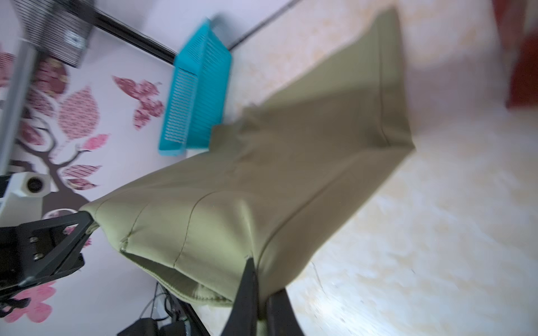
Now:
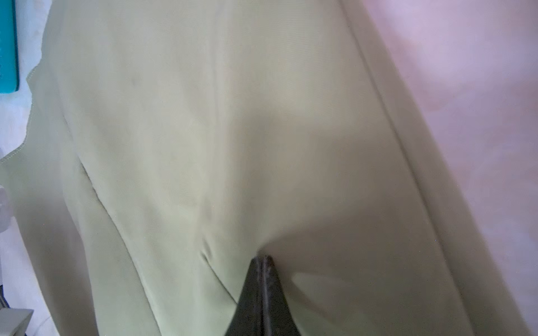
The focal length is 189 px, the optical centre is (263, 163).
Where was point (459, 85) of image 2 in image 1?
[441, 174]
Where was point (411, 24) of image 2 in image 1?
[424, 153]
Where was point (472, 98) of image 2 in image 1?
[446, 179]
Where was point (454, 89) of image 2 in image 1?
[440, 175]
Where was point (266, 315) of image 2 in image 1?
on the gripper
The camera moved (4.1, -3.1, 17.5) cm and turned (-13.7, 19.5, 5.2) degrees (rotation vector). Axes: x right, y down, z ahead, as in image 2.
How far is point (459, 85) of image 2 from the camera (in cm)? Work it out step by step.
Match in image 1: (441, 174)
Lens distortion: small
Corrected for the turn = (441, 174) rotated by (13.7, -19.5, -5.2) degrees = (347, 120)
Parallax in x = 347 − 459 = -112 px
Pixels from centre = 347 − 263 = 84 px
Depth = (focal length × move right − pixels from centre × move ahead) / parallax = (189 × 4.1 − 84 × 17.5) / (-112) = (774.9 − 1470) / (-112) = -695.1 / (-112) = 6.2 cm
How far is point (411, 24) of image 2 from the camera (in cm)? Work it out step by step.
Match in image 1: (424, 153)
Lens distortion: small, but non-square pixels can throw off triangulation
Estimated depth ≈ 6.8 cm
